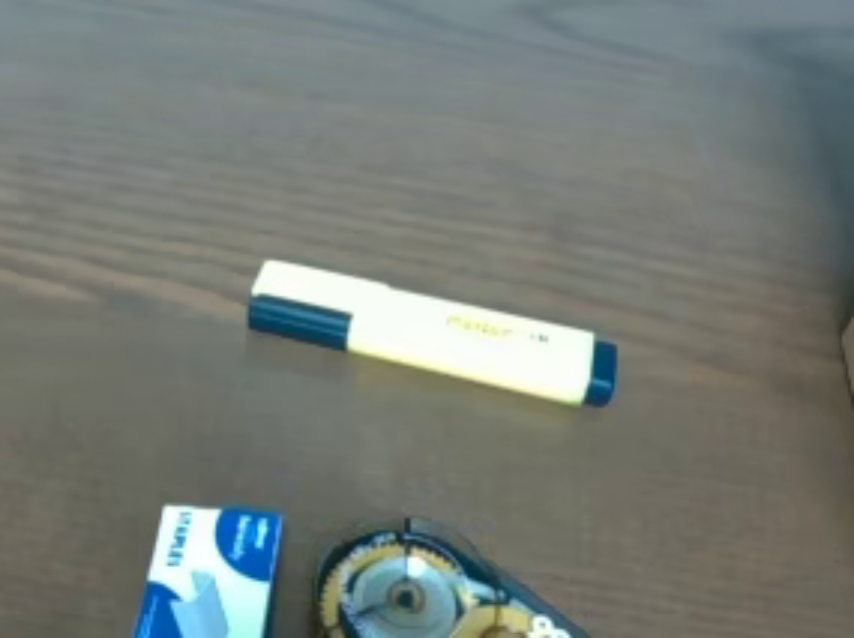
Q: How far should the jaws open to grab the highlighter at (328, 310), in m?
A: 0.024 m
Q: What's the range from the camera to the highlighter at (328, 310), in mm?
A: 308 mm
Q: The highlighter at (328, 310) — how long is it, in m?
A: 0.117 m
